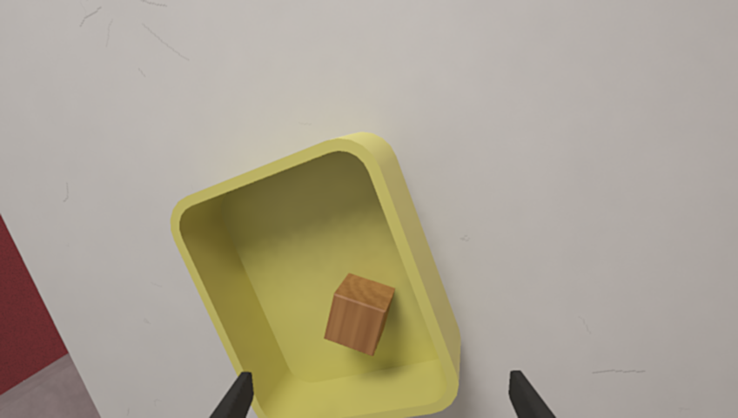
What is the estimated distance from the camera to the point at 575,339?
0.571 feet

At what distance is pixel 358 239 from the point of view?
0.184 m

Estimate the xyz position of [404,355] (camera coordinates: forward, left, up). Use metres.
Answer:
(0.193, -0.017, -0.070)

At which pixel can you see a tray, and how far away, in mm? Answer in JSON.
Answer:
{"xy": [293, 272], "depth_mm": 196}

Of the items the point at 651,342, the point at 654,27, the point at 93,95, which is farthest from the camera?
the point at 93,95

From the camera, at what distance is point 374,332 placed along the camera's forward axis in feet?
0.550

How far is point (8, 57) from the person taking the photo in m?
0.209

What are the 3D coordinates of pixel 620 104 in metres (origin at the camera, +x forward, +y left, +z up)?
(0.149, -0.092, 0.038)

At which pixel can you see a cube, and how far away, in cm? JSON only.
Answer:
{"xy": [358, 313], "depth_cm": 16.7}

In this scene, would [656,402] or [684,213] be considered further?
[656,402]

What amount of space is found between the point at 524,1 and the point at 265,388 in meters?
0.196

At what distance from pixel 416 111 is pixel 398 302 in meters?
0.086

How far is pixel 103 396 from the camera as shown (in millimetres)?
256

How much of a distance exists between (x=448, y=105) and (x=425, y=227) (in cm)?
5.2

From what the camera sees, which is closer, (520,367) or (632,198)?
(632,198)

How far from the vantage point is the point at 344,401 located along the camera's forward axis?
0.185 metres

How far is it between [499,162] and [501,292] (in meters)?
0.057

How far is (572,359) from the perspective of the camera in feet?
0.580

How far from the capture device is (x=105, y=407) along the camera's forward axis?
25.9 cm
